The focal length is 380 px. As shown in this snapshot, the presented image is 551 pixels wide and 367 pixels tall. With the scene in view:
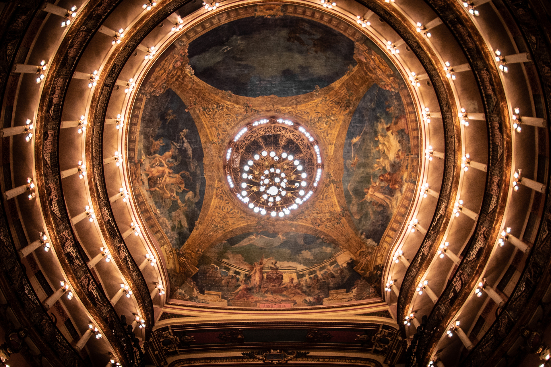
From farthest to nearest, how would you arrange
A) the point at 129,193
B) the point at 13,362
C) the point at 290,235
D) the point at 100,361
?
the point at 290,235 → the point at 129,193 → the point at 100,361 → the point at 13,362

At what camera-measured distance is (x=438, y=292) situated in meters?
17.3

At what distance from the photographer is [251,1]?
1709cm

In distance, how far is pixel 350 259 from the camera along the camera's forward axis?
68.2 ft

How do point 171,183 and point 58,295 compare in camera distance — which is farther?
point 171,183

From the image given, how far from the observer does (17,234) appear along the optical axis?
42.5 ft

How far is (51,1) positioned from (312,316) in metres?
16.5

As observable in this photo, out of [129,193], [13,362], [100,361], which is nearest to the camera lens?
[13,362]

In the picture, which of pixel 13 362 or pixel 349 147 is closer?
pixel 13 362

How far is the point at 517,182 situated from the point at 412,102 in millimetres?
6749

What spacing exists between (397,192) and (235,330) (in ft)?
35.4

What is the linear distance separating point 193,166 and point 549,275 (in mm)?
16999

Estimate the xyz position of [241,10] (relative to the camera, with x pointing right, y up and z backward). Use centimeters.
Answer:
(-158, 802, -1758)

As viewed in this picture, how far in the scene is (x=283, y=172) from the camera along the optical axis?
2331 centimetres

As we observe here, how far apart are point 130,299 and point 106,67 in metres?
10.1

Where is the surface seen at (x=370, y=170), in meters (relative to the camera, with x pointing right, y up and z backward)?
(5.26, 0.73, -21.03)

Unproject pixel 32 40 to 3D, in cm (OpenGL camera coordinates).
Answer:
(-748, 441, -1164)

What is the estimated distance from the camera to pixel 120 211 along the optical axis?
60.5 feet

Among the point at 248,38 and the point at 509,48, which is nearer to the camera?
the point at 509,48

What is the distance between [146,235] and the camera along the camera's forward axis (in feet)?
62.9

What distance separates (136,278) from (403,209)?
1338 centimetres

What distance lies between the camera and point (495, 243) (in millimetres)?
13672

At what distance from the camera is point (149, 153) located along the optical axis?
2000 cm
